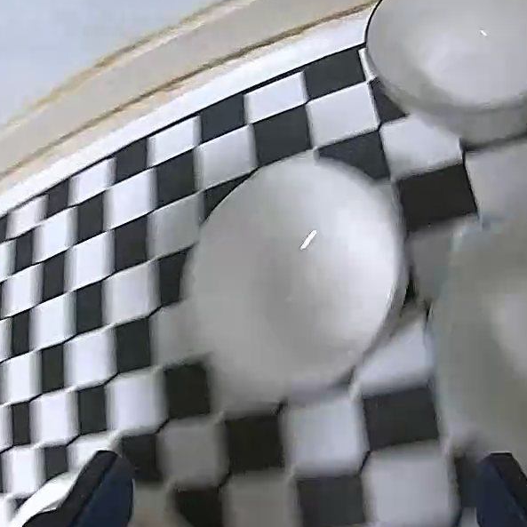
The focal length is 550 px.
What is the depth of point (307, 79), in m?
0.358
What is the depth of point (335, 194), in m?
0.299
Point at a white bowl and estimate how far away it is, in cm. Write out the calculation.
Pixel: (298, 262)
Edge pixels: (224, 373), (364, 177)
Size in pixels = √((364 - 224)² + (373 - 177)²) = 241 px
Real size ≈ 13.1 cm
Depth = focal length × real size / size in pixels = 550 × 13.1 / 241 = 29.9 cm
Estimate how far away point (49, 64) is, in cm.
37.6
